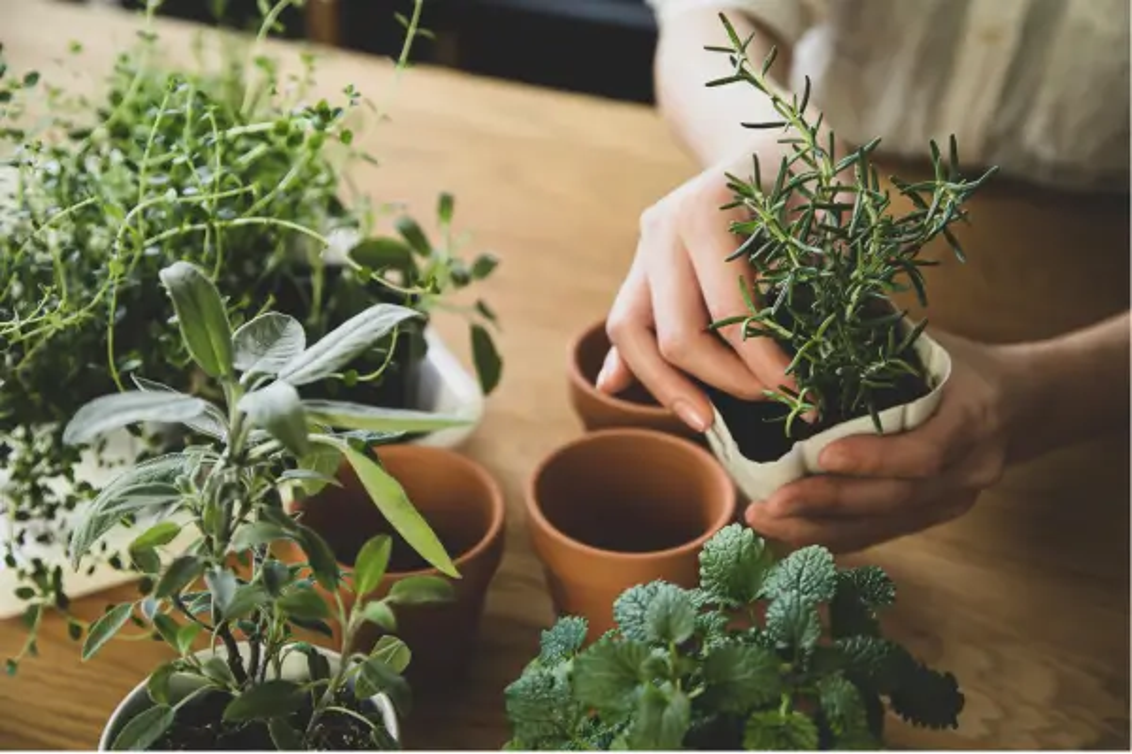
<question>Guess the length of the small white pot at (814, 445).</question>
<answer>~99 millimetres.</answer>
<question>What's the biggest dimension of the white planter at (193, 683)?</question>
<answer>~95 millimetres.</answer>
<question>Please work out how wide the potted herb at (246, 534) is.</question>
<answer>~159 millimetres.</answer>
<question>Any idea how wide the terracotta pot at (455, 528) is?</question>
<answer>~89 millimetres.</answer>
